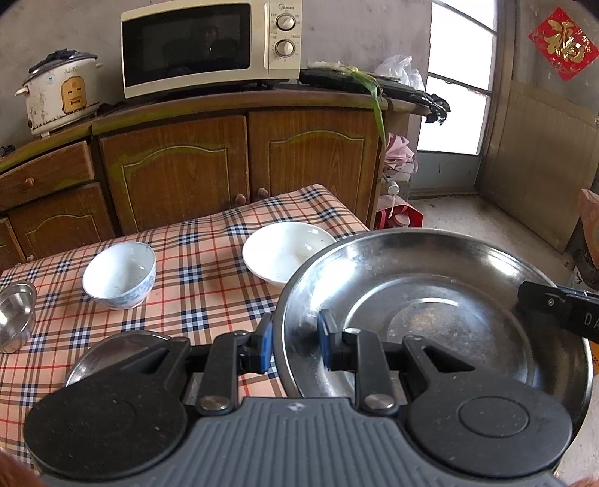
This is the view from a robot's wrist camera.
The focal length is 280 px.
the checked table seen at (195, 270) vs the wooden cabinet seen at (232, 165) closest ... The checked table.
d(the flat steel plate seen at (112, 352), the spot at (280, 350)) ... 12.1 inches.
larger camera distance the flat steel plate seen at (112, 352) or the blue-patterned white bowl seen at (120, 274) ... The blue-patterned white bowl.
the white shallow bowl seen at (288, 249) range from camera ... 19.3 inches.
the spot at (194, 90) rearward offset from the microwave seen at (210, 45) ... 3.4 inches.
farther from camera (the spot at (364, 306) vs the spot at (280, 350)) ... The spot at (364, 306).
